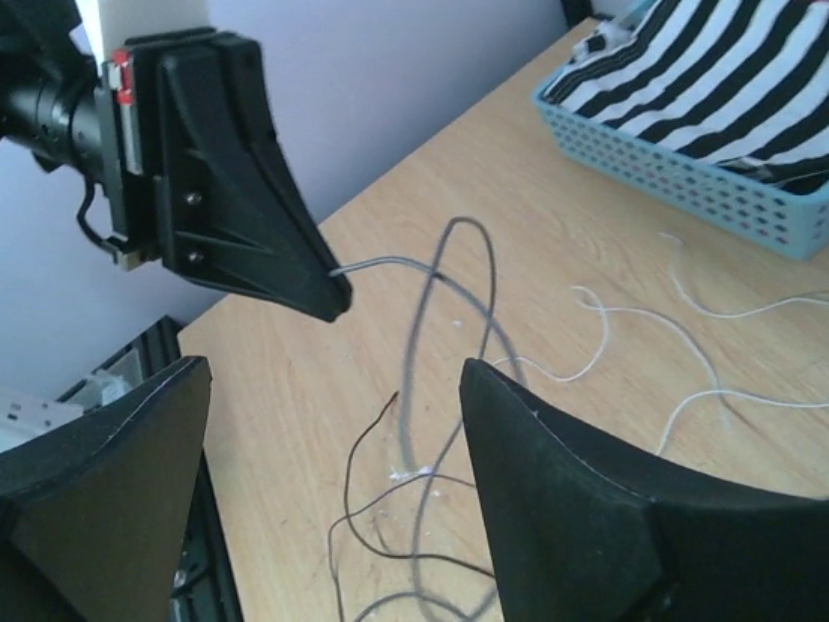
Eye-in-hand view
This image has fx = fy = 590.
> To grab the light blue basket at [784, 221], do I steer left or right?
right
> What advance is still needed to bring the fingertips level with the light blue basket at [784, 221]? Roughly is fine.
24 centimetres
